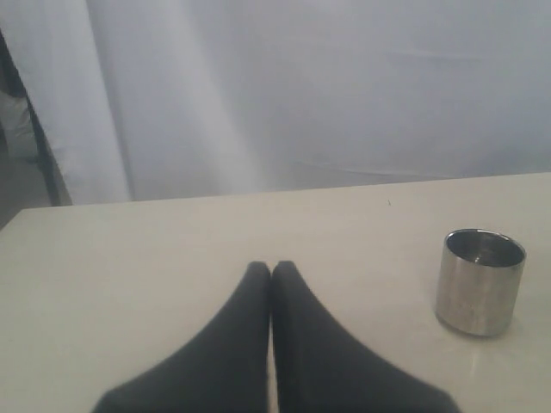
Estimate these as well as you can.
<question>Determine the length of the steel cup.</question>
<answer>About 0.108 meters, I think.</answer>
